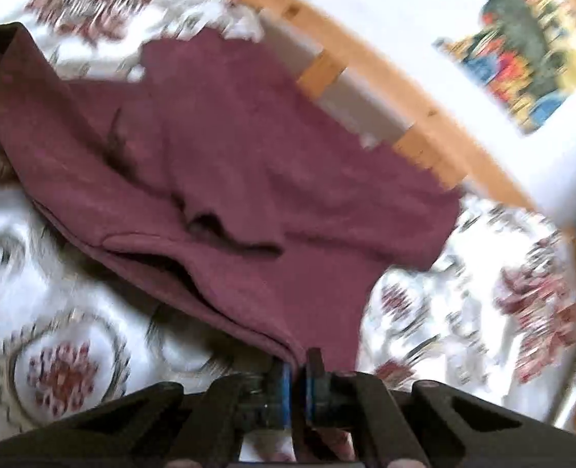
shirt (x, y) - x=251, y=168
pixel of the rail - x=394, y=76
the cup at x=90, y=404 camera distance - Cup not visible.
